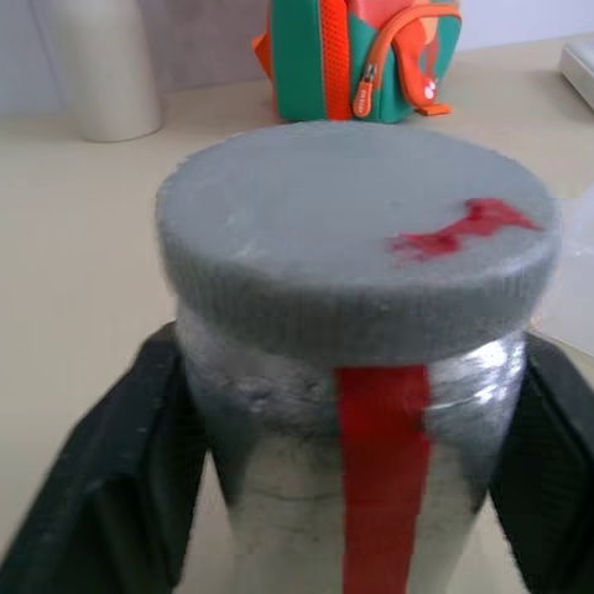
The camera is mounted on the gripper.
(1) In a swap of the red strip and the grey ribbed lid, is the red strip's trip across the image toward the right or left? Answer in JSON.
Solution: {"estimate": "left"}
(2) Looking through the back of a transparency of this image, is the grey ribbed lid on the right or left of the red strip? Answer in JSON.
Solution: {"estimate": "right"}
